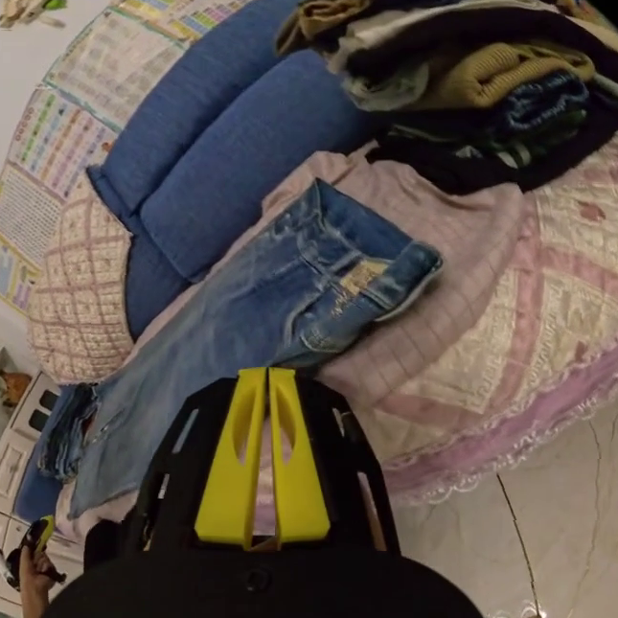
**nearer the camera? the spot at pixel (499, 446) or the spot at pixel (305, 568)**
The spot at pixel (305, 568).

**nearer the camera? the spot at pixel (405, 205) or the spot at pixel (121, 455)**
The spot at pixel (405, 205).

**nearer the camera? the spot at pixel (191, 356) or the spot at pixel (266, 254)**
The spot at pixel (191, 356).

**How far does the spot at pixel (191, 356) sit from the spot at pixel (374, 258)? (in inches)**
Around 15.3 inches.

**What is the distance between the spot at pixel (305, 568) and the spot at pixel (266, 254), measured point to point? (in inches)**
Around 26.0 inches.

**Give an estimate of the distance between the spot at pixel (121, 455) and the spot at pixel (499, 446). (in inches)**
Around 31.6 inches.

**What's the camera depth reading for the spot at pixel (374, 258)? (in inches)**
Around 14.1 inches.

